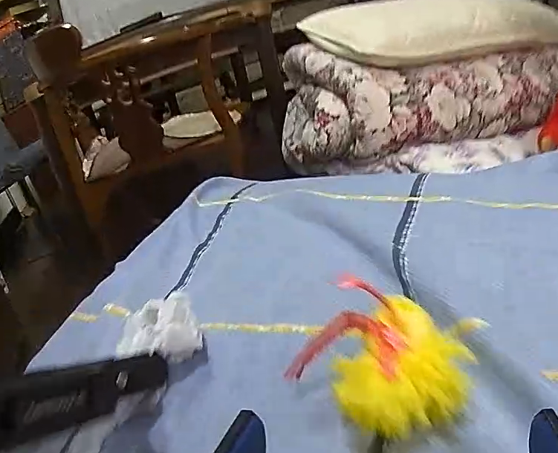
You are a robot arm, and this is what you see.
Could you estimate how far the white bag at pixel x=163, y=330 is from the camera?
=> Approx. 231 mm
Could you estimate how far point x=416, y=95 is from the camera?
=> Approx. 880 mm
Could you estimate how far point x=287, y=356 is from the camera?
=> Approx. 220 mm
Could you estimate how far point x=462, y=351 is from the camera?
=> Approx. 173 mm
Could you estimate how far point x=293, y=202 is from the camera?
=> Approx. 374 mm
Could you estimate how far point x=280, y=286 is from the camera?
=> Approx. 276 mm
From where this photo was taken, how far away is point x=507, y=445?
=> Approx. 138 mm
